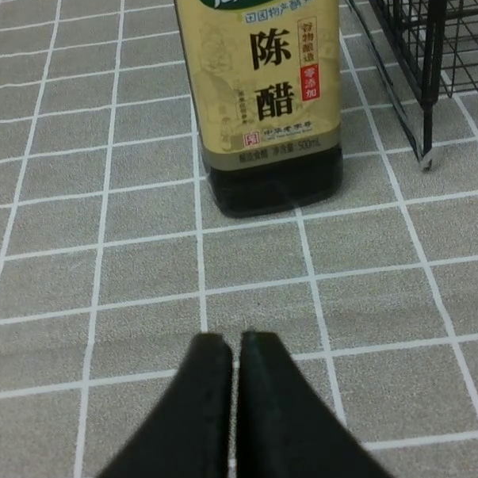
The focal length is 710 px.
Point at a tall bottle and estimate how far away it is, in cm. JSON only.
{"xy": [264, 70], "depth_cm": 28.7}
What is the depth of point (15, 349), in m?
0.31
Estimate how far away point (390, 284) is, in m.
0.31
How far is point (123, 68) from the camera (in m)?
0.47
